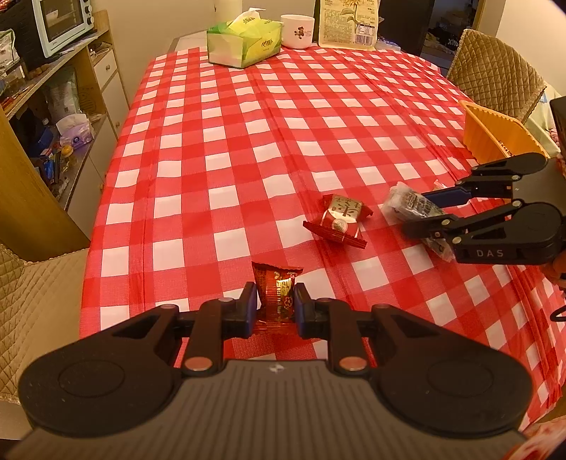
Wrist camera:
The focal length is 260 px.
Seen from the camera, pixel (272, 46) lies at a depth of 46.9 centimeters.
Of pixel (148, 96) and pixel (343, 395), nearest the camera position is pixel (343, 395).
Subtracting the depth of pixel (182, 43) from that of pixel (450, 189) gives -39.2 centimeters.
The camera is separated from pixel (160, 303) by 19.0 centimeters.
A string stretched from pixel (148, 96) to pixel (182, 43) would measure 37.0 centimeters.
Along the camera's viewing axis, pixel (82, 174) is 73.9 centimeters out.
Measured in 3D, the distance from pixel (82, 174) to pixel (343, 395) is 100.4 centimeters.
